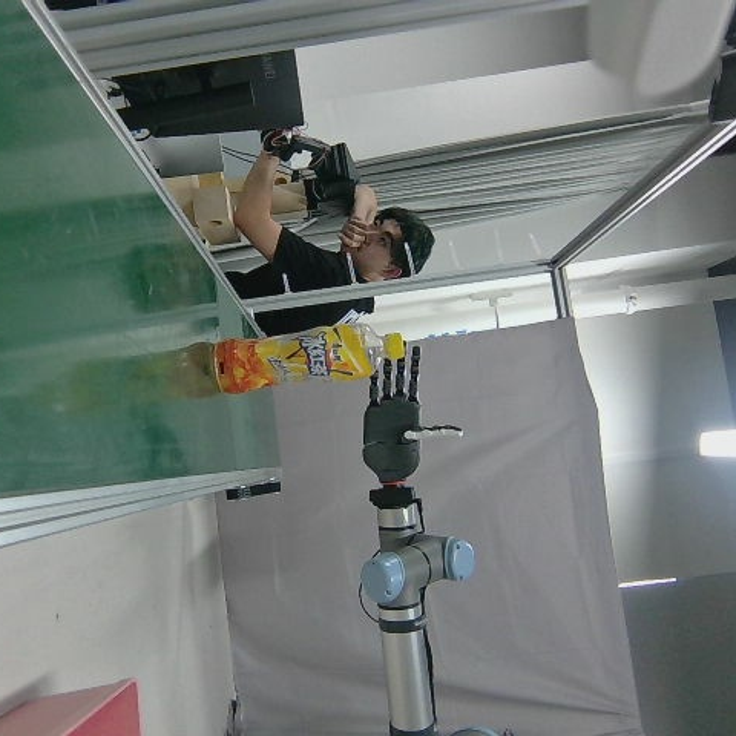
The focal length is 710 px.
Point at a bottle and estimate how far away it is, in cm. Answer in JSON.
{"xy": [295, 356], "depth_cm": 87.6}
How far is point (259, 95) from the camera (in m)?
1.285
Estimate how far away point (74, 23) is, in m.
0.584
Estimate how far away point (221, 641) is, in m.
1.577
